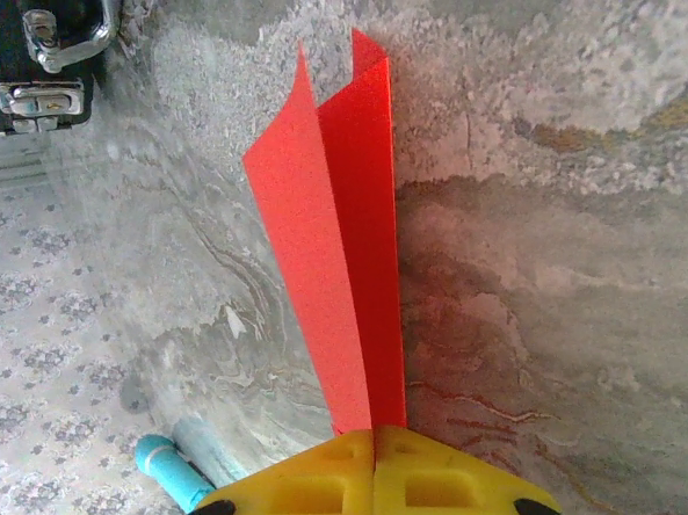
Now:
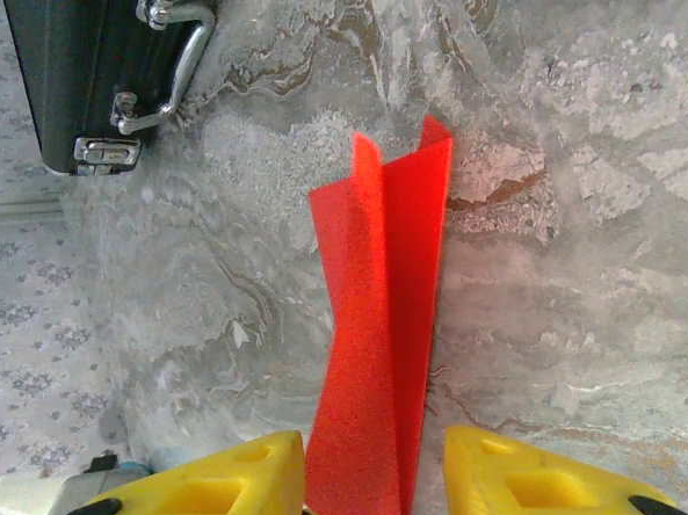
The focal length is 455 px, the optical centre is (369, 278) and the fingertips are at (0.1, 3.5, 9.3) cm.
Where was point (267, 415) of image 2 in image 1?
[279, 419]
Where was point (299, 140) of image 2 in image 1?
[274, 52]
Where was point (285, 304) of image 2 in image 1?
[283, 292]
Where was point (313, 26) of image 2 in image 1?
out of view
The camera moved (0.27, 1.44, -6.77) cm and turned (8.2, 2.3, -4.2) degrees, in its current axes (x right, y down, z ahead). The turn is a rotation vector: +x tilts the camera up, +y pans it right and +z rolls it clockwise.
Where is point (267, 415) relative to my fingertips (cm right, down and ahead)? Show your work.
Match in image 1: (279, 419)
Lens distortion: small
Corrected for the turn = (279, 419) rotated by (-8.2, -2.3, 4.2) degrees = (241, 488)
Parallax in y = 488 - 415 = 73 px
Pixels from centre = 488 - 278 = 210 px
Depth = (focal length * move down - pixels from centre * move ahead) / parallax = (455 * 1.44 - 210 * (-6.77)) / 73 = (655.2 - (-1421.7)) / 73 = 2076.9 / 73 = 28.5 cm
Right of the camera = (x - centre x) * depth / focal length = (267 - 369) * 28.5 / 455 = -6.4 cm
Down from the camera = (y - centre y) * depth / focal length = (415 - 278) * 28.5 / 455 = 8.6 cm
From the fingertips = (right, down, depth) - fingertips = (-6.4, 8.6, 28.5) - (0.1, 3.5, 9.3) = (-6.5, 5.1, 19.2) cm
Is that point where the fingertips would close? no
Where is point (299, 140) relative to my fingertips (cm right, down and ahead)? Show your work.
Match in image 1: (274, 52)
Lens distortion: small
Corrected for the turn = (274, 52) rotated by (-8.2, -2.3, 4.2) degrees = (275, 120)
Parallax in x = 275 - 299 = -24 px
Pixels from centre = 275 - 369 = -94 px
Depth = (focal length * move right - pixels from centre * move ahead) / parallax = (455 * 0.27 - (-94) * (-6.77)) / (-24) = (122.85 - 636.38) / (-24) = -513.53 / (-24) = 21.4 cm
Right of the camera = (x - centre x) * depth / focal length = (299 - 369) * 21.4 / 455 = -3.3 cm
Down from the camera = (y - centre y) * depth / focal length = (140 - 278) * 21.4 / 455 = -6.5 cm
From the fingertips = (right, down, depth) - fingertips = (-3.3, -6.5, 21.4) - (0.1, 3.5, 9.3) = (-3.4, -10.0, 12.1) cm
Is that point where the fingertips would close? no
